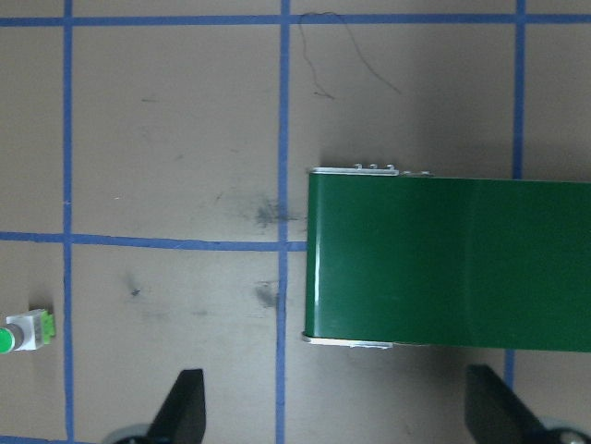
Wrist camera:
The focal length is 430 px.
(1) In this photo, does the button at x=20, y=332 lie less than 20 cm from the point the shot was taken from? Reply YES or NO.
Solution: NO.
(2) In this photo, does the spot at pixel x=335, y=353 lie less than 20 cm from the point the shot was taken from? Reply YES or NO.
Solution: NO.
(3) In this photo, does the spot at pixel x=284, y=422 lie less than 90 cm from the point the shot was taken from? Reply YES or NO.
Solution: YES.
(4) In this photo, does the spot at pixel x=139, y=400 lie less than 20 cm from the point the shot was taken from? Reply YES or NO.
Solution: NO.
(5) In this photo, does the spot at pixel x=513, y=93 lie less than 30 cm from the point the shot was taken from? Reply YES or NO.
Solution: NO.
(6) In this photo, does the spot at pixel x=218, y=121 lie less than 74 cm from the point the shot was taken from? Reply YES or NO.
Solution: YES.
(7) From this vantage point, how far off is the spot at pixel x=455, y=102? Roughly is fine.
Solution: Approx. 42 cm.
(8) Would you say the spot at pixel x=205, y=164 lies more than 27 cm from where the camera is? Reply YES or NO.
Solution: YES.
